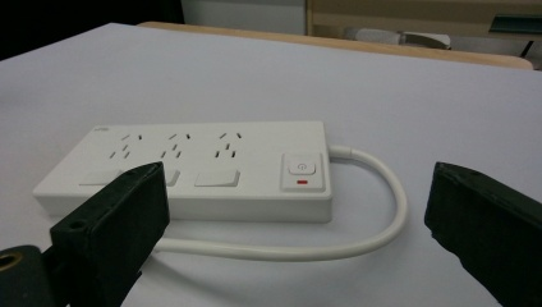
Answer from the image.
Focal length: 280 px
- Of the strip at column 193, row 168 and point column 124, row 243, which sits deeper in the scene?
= strip at column 193, row 168
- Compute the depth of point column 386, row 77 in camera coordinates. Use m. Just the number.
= 0.334
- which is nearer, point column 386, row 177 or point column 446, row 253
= point column 446, row 253
